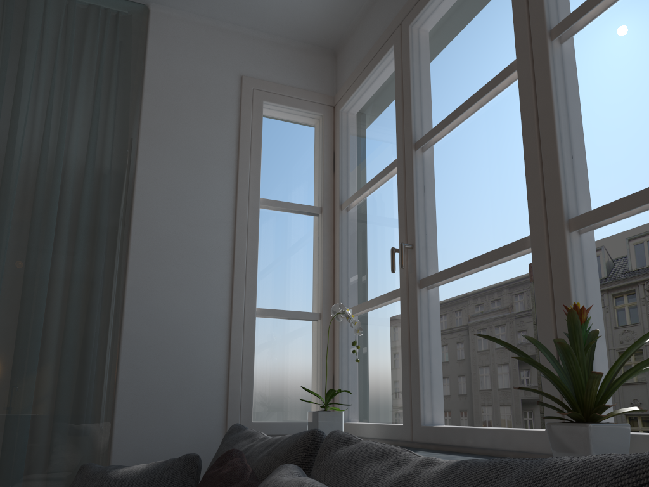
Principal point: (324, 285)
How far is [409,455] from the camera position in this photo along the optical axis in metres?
0.94

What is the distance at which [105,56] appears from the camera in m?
2.51

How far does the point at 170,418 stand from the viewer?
230 cm

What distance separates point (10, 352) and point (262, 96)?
1.61 metres

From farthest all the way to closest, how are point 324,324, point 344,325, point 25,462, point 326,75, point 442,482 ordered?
point 344,325 > point 326,75 > point 324,324 > point 25,462 > point 442,482

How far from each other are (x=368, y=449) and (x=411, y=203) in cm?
123

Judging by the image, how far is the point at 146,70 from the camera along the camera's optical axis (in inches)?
101

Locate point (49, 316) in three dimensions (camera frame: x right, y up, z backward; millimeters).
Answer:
(-1085, -122, -2208)

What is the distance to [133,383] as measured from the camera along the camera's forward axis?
2.27m

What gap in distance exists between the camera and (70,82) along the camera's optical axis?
7.97ft

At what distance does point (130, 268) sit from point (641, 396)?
207ft

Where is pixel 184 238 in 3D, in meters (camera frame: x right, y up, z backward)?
(-0.62, 0.21, -2.48)

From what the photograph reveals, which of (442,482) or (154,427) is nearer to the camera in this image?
(442,482)

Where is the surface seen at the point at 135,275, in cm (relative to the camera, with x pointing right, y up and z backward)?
(-80, 4, -236)

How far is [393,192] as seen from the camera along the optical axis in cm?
2746

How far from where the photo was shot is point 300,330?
30641 millimetres

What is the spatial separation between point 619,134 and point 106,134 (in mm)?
25378

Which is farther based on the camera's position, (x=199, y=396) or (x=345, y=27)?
(x=345, y=27)

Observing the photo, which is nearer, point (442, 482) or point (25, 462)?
point (442, 482)

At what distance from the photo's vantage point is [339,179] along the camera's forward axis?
2.76m

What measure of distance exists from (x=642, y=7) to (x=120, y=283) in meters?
25.6

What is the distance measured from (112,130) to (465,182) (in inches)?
1007

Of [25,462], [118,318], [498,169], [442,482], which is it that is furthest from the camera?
[498,169]
